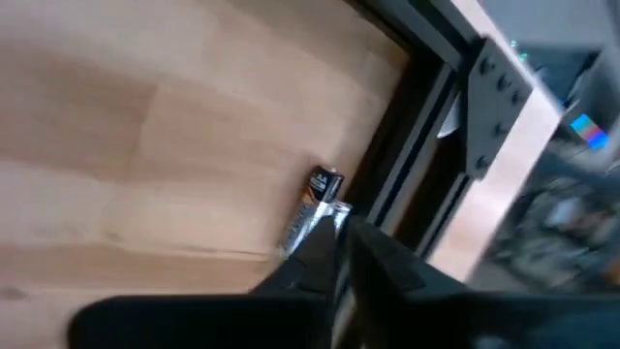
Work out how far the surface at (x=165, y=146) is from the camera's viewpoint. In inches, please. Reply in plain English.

The camera is 4.4 inches from the surface at (x=165, y=146).

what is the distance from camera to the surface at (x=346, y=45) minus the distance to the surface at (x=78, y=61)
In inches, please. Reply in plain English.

1.6 inches farther.

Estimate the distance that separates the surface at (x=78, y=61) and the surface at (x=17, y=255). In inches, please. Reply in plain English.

Just about 2.6 inches.

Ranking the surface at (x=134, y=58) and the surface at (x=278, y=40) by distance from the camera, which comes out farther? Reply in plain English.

The surface at (x=278, y=40).

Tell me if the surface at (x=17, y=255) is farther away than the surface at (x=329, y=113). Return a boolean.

False

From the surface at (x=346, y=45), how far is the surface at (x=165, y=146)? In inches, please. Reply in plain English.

I'd say 3.3 inches.

